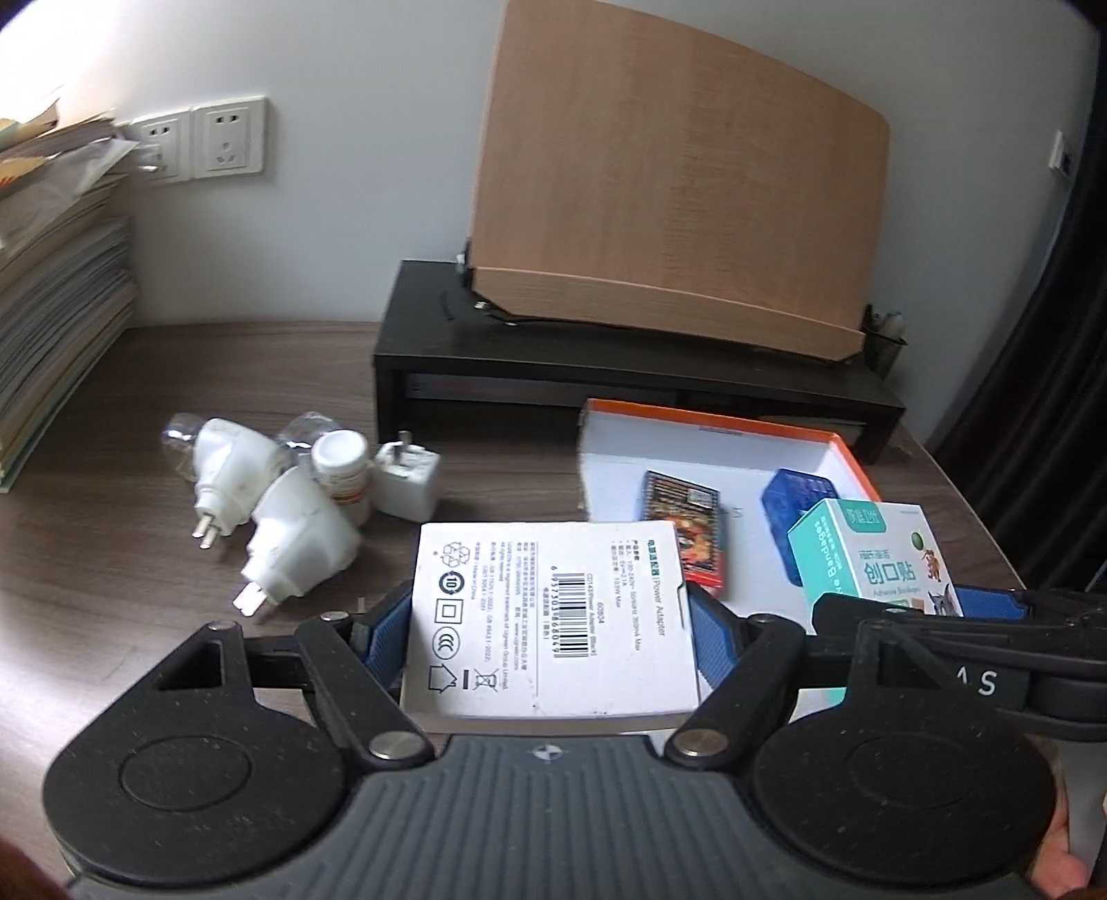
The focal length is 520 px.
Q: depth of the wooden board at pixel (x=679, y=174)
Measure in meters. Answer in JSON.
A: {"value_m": 0.356}
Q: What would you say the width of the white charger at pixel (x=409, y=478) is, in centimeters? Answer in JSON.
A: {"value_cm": 4.1}
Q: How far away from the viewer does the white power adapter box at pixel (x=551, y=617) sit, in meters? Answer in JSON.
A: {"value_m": 0.127}
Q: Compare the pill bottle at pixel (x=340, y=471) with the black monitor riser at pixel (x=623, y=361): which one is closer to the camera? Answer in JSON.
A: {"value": "pill bottle"}
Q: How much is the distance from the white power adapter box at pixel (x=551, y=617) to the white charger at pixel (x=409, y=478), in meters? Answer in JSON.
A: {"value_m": 0.190}
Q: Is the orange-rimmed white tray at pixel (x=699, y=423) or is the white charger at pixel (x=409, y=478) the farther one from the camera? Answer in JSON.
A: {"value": "orange-rimmed white tray"}
